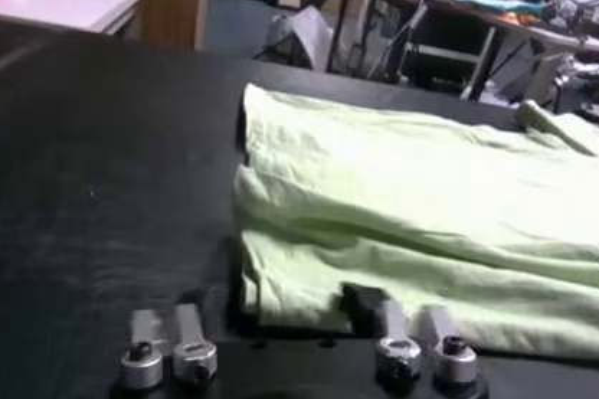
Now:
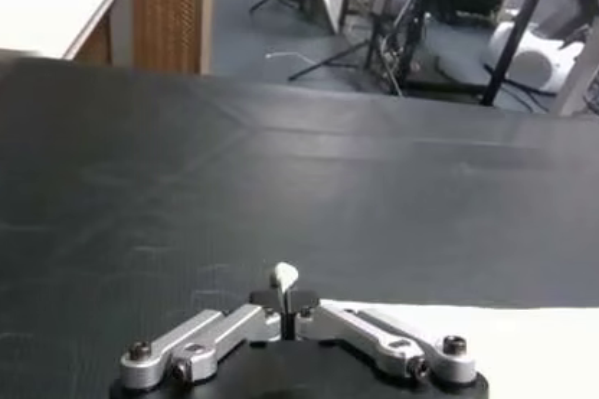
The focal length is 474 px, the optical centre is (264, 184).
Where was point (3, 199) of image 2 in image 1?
[66, 80]
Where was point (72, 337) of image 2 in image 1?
[106, 125]
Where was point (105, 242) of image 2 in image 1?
[124, 101]
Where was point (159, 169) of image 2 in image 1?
[156, 81]
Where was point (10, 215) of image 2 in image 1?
[70, 86]
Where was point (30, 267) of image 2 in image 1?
[83, 103]
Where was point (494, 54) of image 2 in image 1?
hidden
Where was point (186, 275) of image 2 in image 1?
[167, 116]
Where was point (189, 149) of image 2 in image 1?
[175, 76]
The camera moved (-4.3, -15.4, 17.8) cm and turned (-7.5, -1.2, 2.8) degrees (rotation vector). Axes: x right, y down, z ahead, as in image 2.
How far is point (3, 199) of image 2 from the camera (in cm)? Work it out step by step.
In image 1: (66, 80)
Lens distortion: small
Corrected for the turn = (66, 80) rotated by (7.5, 1.2, -2.8) degrees = (64, 24)
Parallax in y = 24 - 199 = -175 px
Pixels from centre = 24 - 184 = -160 px
Depth = (focal length * move down - pixels from centre * move ahead) / parallax = (474 * (-15.4) - (-160) * 17.8) / (-175) = (-7299.6 - (-2848)) / (-175) = -4451.6 / (-175) = 25.4 cm
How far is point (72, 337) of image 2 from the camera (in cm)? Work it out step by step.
In image 1: (106, 125)
Lens distortion: small
Corrected for the turn = (106, 125) rotated by (7.5, 1.2, -2.8) degrees = (109, 69)
Parallax in y = 69 - 337 = -268 px
Pixels from centre = 69 - 184 = -115 px
Depth = (focal length * move down - pixels from centre * move ahead) / parallax = (474 * (-15.4) - (-115) * 17.8) / (-268) = (-7299.6 - (-2047)) / (-268) = -5252.6 / (-268) = 19.6 cm
